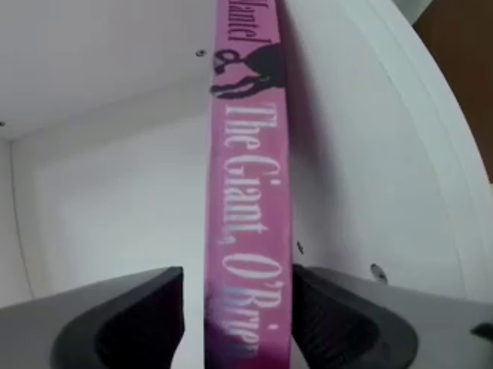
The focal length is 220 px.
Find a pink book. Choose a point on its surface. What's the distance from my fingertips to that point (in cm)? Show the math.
Where the fingertips would meet: pixel (246, 263), depth ≈ 11.0 cm
Pink book: pixel (248, 214), depth ≈ 7.7 cm
Forward = object depth − fingertip depth = 7.7 − 11.0 = -3.3 cm
Right of the fingertips ≈ -0.2 cm
Down from the fingertips ≈ -3.5 cm
Distance = √(forward² + right² + down²) = √((-3.3)² + (-0.2)² + (-3.5)²) = 4.8 cm
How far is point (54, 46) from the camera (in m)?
0.185
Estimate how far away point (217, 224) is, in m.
0.076
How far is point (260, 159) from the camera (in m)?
0.082
